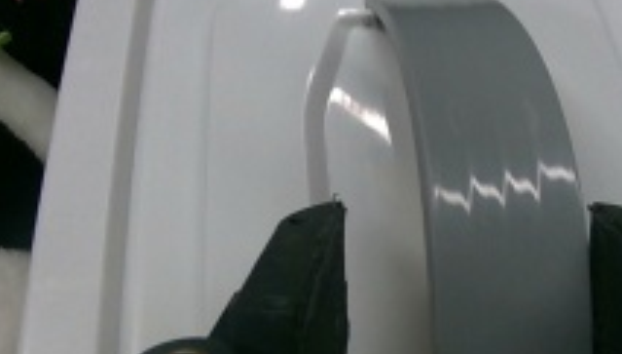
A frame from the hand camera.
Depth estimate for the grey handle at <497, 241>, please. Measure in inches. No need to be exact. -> 4
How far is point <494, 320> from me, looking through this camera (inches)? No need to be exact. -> 4
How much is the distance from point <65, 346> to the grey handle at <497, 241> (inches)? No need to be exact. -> 5
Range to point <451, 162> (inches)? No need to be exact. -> 4
